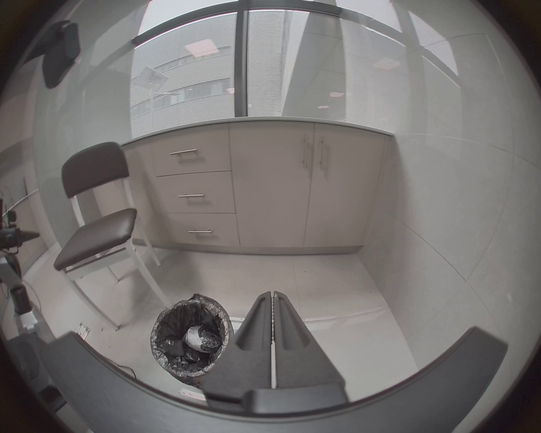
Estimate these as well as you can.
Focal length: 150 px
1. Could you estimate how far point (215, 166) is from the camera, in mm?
approximately 652 mm
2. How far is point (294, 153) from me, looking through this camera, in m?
approximately 0.620 m
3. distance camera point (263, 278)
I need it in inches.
approximately 31.1 in
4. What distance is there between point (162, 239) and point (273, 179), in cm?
approximately 86.9 cm
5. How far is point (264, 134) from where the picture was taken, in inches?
approximately 23.0 in
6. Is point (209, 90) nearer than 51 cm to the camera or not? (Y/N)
N
